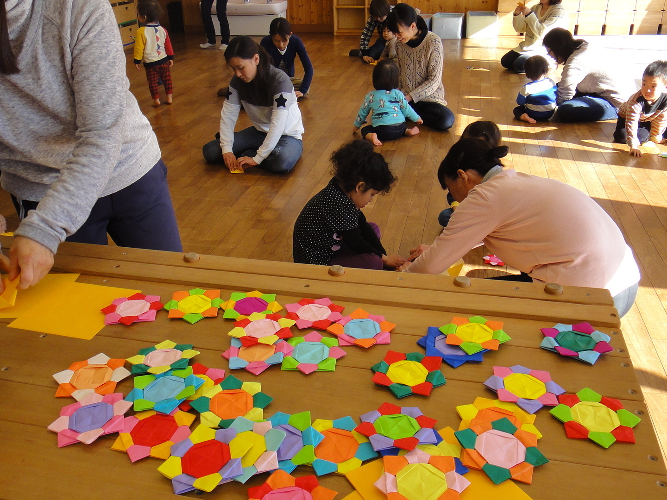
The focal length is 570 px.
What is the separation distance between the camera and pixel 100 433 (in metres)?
0.80

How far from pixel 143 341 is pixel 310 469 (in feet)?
1.35

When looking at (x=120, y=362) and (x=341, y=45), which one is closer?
(x=120, y=362)

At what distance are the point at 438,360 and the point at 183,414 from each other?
40 centimetres

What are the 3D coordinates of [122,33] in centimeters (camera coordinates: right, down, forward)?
(-273, -281, 737)

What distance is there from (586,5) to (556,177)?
17.7ft

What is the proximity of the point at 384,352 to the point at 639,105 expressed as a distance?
3377 millimetres

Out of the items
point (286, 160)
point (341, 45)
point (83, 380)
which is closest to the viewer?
point (83, 380)

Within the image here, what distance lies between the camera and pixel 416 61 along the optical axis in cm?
416

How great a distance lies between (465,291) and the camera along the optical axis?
1097mm

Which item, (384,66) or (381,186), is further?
(384,66)

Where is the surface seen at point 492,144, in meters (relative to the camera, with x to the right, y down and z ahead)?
(0.72, -0.48, 2.59)

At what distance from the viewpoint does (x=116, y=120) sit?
3.74ft

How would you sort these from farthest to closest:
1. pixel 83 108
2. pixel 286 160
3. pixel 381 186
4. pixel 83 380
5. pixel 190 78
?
pixel 190 78, pixel 286 160, pixel 381 186, pixel 83 108, pixel 83 380

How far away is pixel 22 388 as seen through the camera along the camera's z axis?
89cm

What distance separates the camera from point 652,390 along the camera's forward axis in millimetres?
1646

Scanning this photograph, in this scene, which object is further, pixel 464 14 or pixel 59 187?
pixel 464 14

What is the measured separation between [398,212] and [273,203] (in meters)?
0.66

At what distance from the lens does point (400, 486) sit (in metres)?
0.71

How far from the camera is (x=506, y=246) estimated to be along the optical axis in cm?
165

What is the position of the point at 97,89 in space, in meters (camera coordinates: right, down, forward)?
(-0.46, -0.31, 1.10)

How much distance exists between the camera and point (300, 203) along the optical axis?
299 cm

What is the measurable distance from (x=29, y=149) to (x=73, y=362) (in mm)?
511
